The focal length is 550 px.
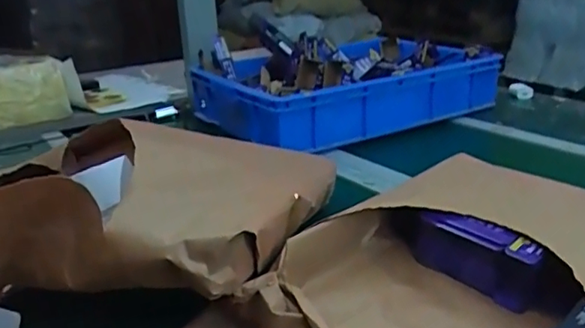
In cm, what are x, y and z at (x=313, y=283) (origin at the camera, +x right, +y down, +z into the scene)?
(2.2, 12.5, 57.8)

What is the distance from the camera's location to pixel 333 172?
2.536 ft

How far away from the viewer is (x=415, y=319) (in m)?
0.542

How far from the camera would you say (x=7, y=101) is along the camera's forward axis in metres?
1.274

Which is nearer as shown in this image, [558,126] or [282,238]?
[282,238]

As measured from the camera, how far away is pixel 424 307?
563 millimetres

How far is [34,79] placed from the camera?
1370mm

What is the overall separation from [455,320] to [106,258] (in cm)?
33.6

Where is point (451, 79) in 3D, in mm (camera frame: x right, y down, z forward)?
(323, -171, 1125)

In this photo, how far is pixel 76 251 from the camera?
0.495 meters

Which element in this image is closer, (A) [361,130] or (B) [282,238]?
(B) [282,238]

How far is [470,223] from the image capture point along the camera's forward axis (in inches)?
22.90

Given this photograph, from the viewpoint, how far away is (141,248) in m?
0.475

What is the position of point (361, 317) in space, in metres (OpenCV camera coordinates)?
(0.067, 0.150, 0.539)

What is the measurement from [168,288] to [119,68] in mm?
1756

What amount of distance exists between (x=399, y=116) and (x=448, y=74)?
139 mm

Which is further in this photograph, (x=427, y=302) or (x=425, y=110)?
(x=425, y=110)

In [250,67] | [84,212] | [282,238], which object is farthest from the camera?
[250,67]

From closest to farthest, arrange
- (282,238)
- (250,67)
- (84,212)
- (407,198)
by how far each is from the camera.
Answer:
(84,212) → (282,238) → (407,198) → (250,67)

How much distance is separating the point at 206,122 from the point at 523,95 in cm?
74.6

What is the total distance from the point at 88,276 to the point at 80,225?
5.1 centimetres

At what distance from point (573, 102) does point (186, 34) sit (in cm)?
90.2

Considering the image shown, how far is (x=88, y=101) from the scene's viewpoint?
1406mm
